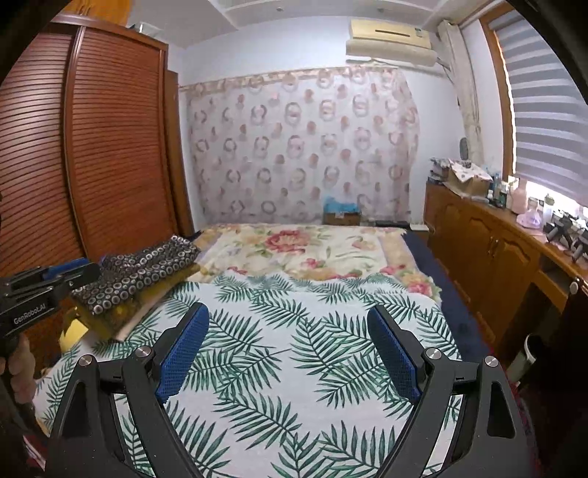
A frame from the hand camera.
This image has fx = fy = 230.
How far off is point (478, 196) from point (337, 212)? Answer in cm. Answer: 123.7 cm
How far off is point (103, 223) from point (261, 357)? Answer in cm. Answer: 98.9 cm
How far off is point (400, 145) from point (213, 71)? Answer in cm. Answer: 202.8 cm
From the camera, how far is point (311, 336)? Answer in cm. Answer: 33.2 cm
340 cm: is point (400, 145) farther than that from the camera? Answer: no
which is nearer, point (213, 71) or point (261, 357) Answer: point (261, 357)
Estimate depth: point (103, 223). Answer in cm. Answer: 78.9 cm
